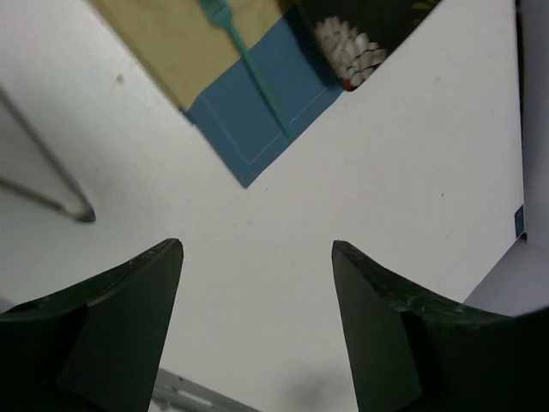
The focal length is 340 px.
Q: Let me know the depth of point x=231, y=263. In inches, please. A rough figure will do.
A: 16 inches
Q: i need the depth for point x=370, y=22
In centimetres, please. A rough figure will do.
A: 36 centimetres
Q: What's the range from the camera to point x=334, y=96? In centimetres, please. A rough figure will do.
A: 38 centimetres
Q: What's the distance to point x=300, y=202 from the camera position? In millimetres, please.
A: 425 millimetres
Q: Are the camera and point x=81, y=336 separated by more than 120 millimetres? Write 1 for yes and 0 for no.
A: 0
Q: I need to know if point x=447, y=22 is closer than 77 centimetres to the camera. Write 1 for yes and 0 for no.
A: 1
